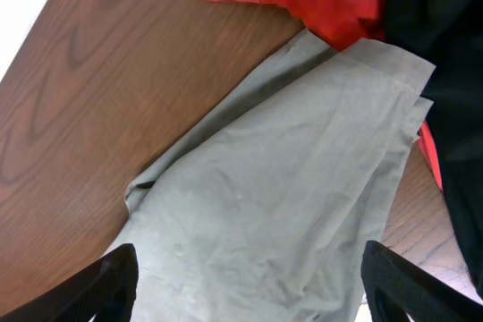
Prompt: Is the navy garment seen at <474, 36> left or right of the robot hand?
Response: Right.

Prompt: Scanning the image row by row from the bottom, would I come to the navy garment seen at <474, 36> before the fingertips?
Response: No.

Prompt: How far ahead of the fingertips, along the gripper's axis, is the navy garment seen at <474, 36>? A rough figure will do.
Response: 5 in.

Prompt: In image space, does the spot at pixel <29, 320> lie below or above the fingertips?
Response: Below.

